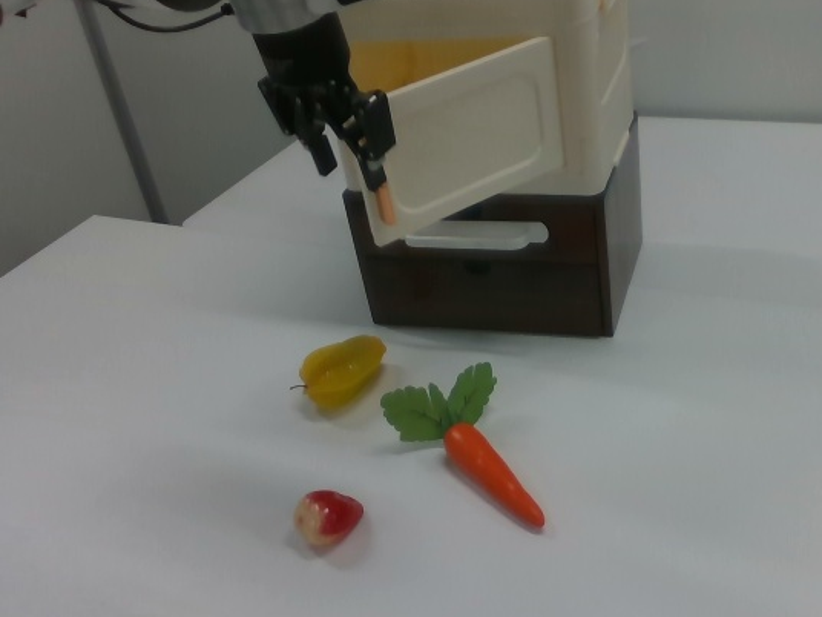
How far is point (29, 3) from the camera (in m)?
0.688
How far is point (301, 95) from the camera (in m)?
0.844
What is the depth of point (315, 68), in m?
0.794
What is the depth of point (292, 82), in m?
0.801
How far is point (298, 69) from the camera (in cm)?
79.1
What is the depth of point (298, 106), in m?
0.850
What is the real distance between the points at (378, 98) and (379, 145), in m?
0.047
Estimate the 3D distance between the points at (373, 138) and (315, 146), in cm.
9.9
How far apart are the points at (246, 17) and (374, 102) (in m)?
0.125
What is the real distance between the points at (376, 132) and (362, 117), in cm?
1.9
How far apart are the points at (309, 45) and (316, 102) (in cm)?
6.2
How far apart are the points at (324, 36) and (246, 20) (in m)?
0.064
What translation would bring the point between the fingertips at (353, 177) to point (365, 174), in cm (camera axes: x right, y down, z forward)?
1.7, 0.3, -3.8
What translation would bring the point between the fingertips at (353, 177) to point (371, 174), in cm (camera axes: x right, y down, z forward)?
2.3, 0.2, -3.6
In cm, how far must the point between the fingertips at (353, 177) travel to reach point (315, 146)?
4.7
